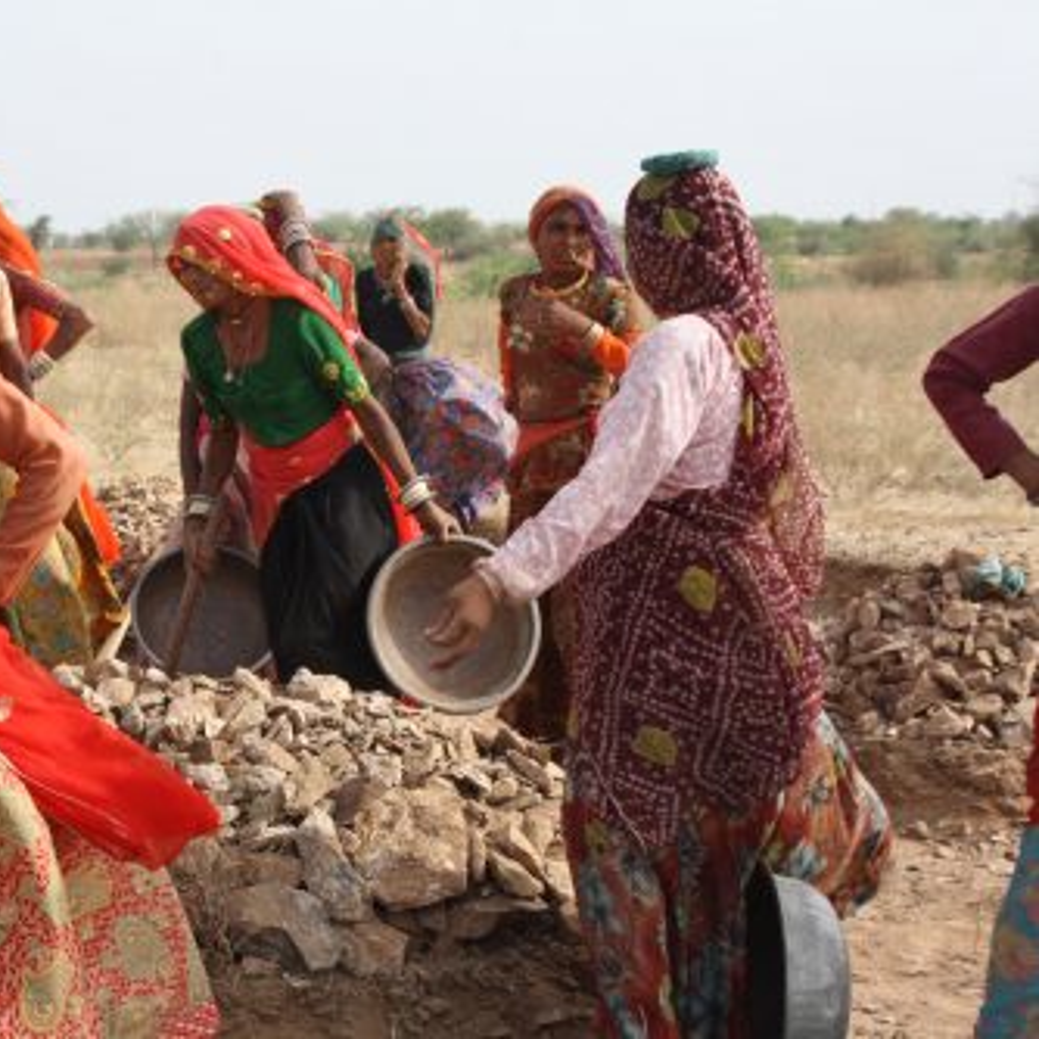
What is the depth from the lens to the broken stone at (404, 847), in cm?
422.7
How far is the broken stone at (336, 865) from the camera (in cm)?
416.0
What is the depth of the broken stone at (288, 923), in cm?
409.4
